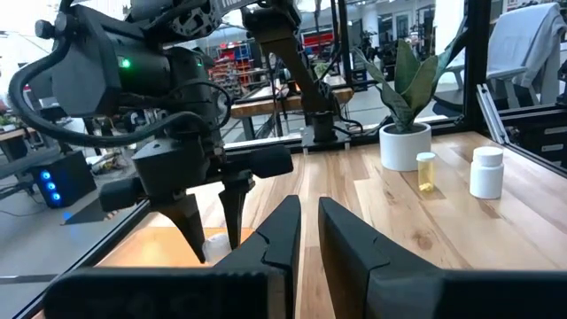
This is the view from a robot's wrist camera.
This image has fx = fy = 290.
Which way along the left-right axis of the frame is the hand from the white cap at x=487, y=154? left
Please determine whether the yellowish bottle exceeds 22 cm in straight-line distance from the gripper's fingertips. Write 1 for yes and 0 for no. 1
